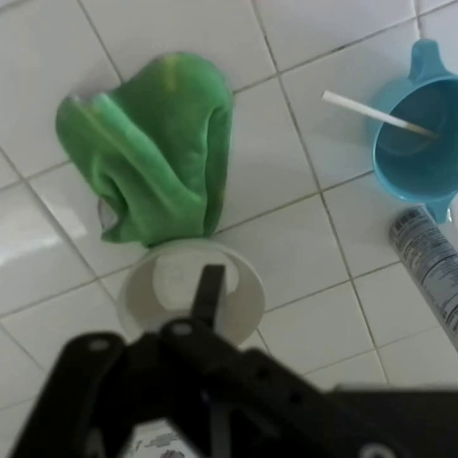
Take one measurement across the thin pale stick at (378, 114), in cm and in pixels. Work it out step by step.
Real size ≈ 10.5 cm
Edges: (322, 94), (437, 137)
Size in the image = sqrt((437 - 322)^2 + (137 - 94)^2) = 123 px
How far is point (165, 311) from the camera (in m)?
0.447
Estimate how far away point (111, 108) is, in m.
0.333
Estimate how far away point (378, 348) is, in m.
0.537
